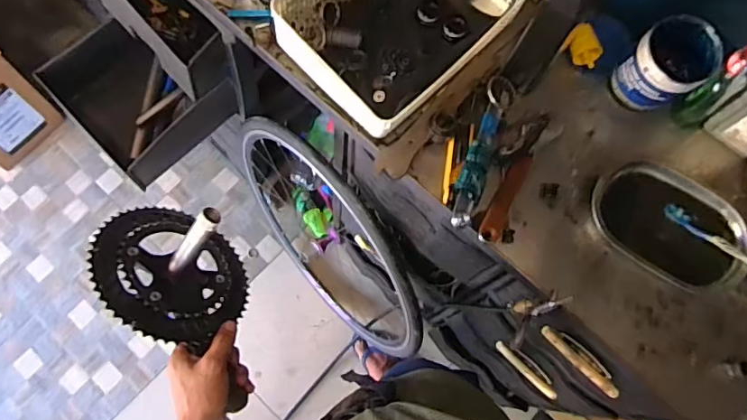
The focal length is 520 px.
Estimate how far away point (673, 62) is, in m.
0.702
